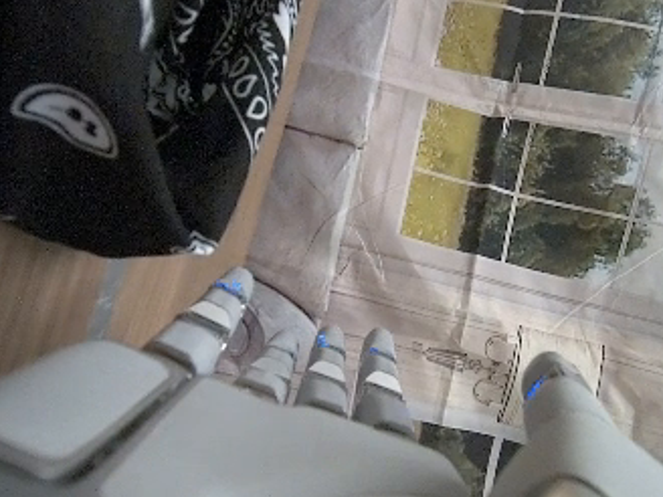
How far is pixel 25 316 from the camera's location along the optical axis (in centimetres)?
17.8

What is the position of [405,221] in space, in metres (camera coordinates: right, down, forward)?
(0.087, -0.027, 0.518)

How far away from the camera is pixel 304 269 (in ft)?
1.705

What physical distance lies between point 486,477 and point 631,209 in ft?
1.088

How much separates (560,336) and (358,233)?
0.262 m

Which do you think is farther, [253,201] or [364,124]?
[364,124]

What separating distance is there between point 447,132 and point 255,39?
1.270 feet

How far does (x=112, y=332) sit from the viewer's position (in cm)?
24.6

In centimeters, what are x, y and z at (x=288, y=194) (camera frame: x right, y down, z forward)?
(-4.7, -5.4, 52.9)

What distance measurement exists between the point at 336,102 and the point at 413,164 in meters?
0.110

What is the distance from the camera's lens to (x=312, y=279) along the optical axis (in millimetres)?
518

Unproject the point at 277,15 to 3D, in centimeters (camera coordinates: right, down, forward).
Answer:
(-2.0, -8.3, 19.1)

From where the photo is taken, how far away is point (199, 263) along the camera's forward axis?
0.359 meters

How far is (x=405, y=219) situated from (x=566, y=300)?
0.688 feet

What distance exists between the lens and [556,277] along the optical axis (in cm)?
50.2

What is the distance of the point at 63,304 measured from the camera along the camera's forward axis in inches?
7.87

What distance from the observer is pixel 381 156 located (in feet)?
1.737

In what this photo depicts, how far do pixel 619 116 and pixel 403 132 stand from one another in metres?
0.242

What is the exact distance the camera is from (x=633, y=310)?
48.0 cm
